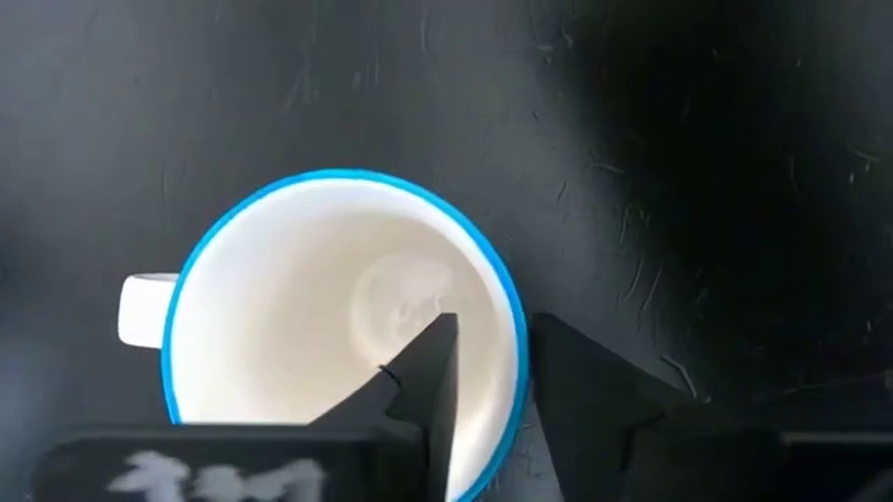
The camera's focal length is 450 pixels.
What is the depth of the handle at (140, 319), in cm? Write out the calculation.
True size ≈ 1.9 cm
Edges: (135, 344), (151, 273)
Size in pixels = sqrt((151 - 135)^2 + (344 - 273)^2) = 73 px
Depth = focal length * true size / size in pixels = 450 * 1.9 / 73 = 11.7 cm
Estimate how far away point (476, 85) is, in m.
0.207
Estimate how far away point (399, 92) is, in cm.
21.1
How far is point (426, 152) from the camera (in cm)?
20.8
